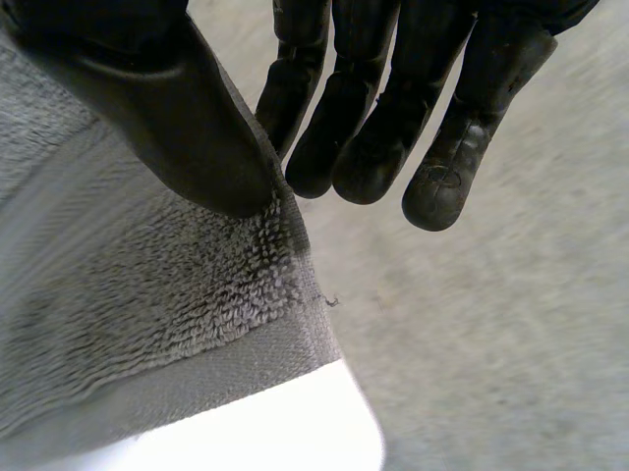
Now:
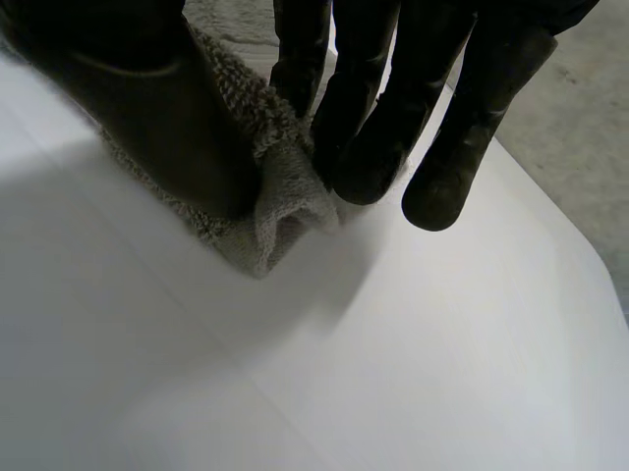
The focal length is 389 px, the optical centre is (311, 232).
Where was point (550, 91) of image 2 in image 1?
[367, 308]
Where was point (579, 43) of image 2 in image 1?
[388, 283]
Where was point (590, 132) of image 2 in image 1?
[388, 346]
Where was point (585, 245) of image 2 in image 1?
[370, 433]
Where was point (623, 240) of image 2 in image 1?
[402, 433]
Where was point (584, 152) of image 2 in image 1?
[384, 358]
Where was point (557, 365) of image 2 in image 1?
out of view
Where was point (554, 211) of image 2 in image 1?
[355, 399]
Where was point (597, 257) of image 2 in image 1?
[377, 444]
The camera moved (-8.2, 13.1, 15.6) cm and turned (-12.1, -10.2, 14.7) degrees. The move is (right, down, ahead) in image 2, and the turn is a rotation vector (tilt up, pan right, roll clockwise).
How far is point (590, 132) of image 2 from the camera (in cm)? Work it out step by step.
Match in image 1: (388, 346)
Lens distortion: small
With the camera's turn undone = (388, 346) rotated by (12.1, 10.2, -14.7) degrees = (476, 233)
Parallax in x = 476 - 590 = -114 px
Pixels from centre = 476 - 311 = 165 px
Depth = (focal length * move right - pixels from centre * move ahead) / parallax = (389 * (-8.2) - 165 * 15.6) / (-114) = (-3189.8 - 2574) / (-114) = -5763.8 / (-114) = 50.6 cm
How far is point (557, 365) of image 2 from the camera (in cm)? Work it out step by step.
Match in image 1: out of view, so can't triangulate
Estimated depth: about 24.9 cm
